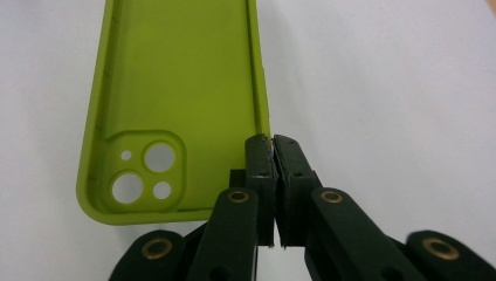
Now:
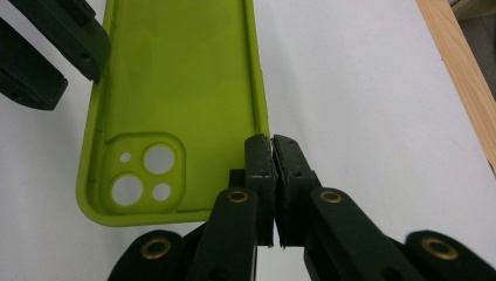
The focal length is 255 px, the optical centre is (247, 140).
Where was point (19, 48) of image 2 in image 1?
moved
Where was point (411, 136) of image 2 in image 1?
[433, 80]
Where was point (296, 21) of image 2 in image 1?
out of view
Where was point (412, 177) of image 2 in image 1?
[439, 128]
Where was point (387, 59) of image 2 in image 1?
out of view
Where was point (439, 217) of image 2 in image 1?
[479, 172]
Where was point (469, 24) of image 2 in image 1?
out of view
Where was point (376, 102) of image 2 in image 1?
[384, 44]
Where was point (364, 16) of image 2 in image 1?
out of view
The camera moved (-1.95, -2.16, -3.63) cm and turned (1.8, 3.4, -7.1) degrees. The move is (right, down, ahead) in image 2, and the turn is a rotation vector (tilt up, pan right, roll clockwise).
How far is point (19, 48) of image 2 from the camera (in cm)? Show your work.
In image 1: it moved, so can't triangulate
Depth ≈ 10.0 cm
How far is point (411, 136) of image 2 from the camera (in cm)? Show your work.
In image 1: (433, 80)
Lens distortion: small
Without the rotation = (433, 80) rotated by (-1.8, -3.4, 7.1) degrees = (415, 112)
Parallax in y = 112 − 136 = -24 px
Pixels from centre = 112 − 140 = -28 px
Depth = (focal length × move down − pixels from centre × move ahead) ÷ parallax = (255 × (-2.16) − (-28) × (-3.63)) ÷ (-24) = (-550.8 − 101.64) ÷ (-24) = -652.44 ÷ (-24) = 27.2 cm
